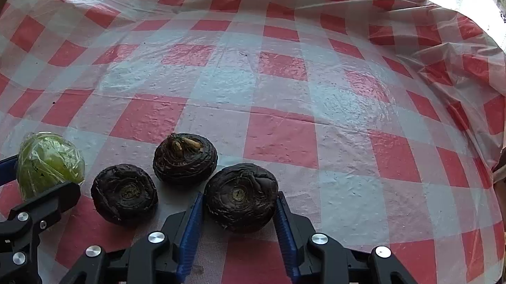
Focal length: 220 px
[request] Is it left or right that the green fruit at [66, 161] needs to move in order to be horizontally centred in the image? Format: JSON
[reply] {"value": "right"}
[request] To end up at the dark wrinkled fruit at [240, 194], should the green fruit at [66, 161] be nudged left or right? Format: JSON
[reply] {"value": "right"}
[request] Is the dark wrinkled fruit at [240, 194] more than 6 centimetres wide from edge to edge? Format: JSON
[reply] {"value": false}
